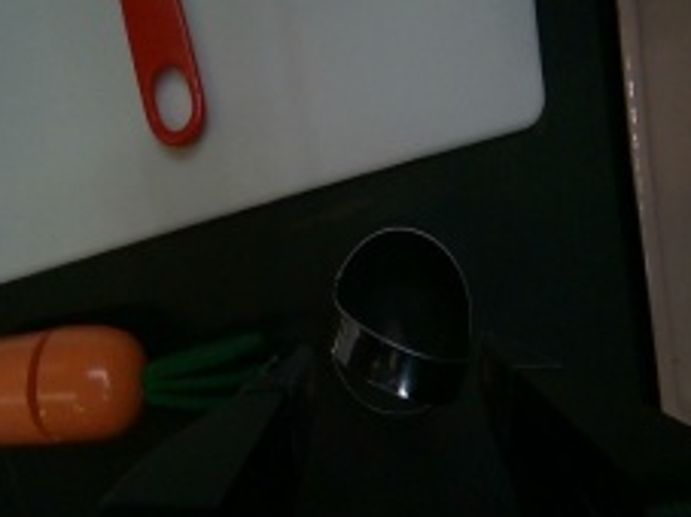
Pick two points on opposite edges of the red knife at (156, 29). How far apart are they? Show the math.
Real span ≈ 2.4 cm
Edge pixels: (130, 36), (186, 23)
Span in the image = √((186 - 130)² + (36 - 23)²) = 57 px
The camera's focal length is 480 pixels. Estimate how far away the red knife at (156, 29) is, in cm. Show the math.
Distance = focal length × real span / span in the image = 480 × 2.4 / 57 = 20.2 cm
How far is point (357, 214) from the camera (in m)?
0.203
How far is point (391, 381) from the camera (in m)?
0.160
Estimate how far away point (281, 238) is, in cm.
20.4
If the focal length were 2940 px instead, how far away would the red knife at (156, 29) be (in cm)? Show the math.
Distance = focal length × real span / span in the image = 2940 × 2.4 / 57 = 123.8 cm
